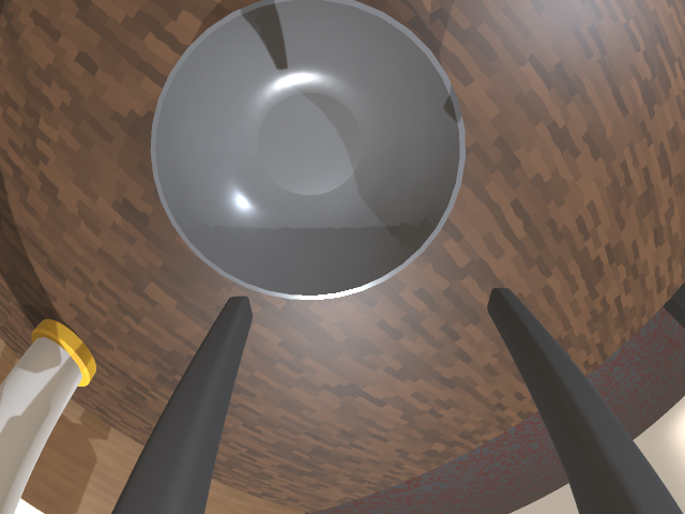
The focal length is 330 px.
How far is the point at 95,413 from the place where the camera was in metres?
0.338

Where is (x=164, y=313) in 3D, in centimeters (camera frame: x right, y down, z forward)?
(-15.1, 4.8, 24.8)

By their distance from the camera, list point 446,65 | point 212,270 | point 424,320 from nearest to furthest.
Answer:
point 446,65 < point 212,270 < point 424,320

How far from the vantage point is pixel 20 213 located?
0.196m

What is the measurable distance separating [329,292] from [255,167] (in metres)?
0.088

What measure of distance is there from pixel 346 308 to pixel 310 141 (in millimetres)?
126

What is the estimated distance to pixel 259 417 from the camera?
0.317 meters

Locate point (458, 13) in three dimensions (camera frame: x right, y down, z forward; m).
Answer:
(0.069, -0.145, 0.149)

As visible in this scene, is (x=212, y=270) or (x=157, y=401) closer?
(x=212, y=270)

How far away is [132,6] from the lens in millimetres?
135

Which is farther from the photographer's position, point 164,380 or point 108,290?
point 164,380

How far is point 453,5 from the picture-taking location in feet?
0.482

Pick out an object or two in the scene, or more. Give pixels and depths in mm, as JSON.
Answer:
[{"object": "bowl", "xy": [307, 147], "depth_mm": 185}]

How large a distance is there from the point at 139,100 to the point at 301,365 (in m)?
0.245

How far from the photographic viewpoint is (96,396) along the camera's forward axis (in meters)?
0.316

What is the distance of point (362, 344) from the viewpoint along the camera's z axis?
266mm

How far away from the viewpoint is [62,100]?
0.518 ft

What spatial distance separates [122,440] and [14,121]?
1.503 ft
